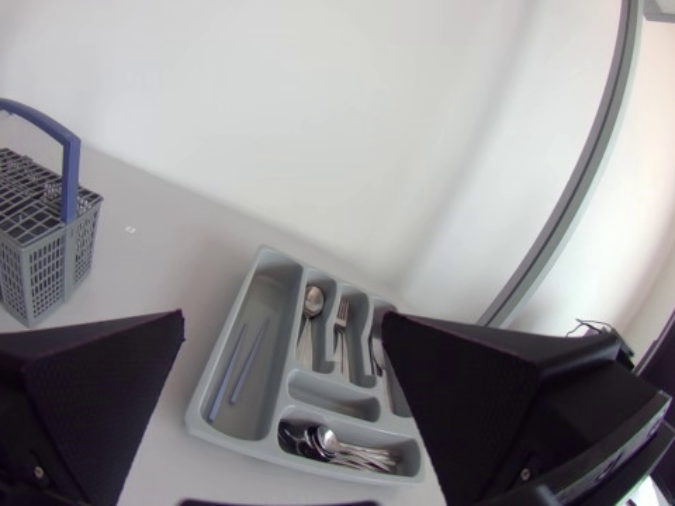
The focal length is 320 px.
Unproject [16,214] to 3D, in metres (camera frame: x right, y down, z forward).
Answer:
(-0.309, -0.034, 0.191)

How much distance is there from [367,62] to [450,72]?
0.681 feet

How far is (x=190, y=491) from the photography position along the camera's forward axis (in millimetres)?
207

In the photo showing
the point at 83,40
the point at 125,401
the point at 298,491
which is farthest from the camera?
the point at 83,40

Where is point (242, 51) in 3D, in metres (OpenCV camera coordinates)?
(-0.199, -0.457, 0.595)

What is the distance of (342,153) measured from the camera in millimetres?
727

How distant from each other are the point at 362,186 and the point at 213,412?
61.0 centimetres

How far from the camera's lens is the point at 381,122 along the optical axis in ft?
2.29

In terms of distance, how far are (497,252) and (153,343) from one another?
3.168 ft

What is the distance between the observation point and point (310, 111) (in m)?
0.68

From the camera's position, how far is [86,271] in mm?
318

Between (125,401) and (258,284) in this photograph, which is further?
(258,284)

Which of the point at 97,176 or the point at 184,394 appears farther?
the point at 97,176

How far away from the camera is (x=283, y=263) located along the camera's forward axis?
1.809 ft

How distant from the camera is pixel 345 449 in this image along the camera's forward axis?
1.081ft

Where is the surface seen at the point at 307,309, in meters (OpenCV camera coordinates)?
(-0.049, 0.095, 0.525)

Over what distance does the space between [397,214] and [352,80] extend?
34.6 centimetres

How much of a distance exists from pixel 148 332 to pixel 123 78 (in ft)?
2.74

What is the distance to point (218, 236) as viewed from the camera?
0.61 m

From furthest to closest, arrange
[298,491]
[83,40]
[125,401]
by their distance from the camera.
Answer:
[83,40] → [298,491] → [125,401]

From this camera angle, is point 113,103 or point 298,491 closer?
point 298,491

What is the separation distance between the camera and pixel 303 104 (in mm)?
668

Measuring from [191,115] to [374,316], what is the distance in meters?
0.61
